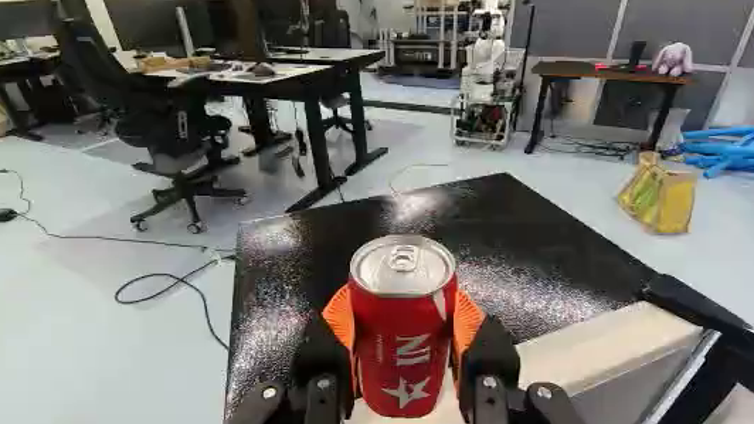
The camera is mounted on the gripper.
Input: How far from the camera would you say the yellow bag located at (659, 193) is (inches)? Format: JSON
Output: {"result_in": 72.3}
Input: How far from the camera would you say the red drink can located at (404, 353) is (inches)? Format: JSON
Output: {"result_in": 6.9}
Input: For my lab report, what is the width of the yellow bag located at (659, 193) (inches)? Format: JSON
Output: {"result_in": 15.0}
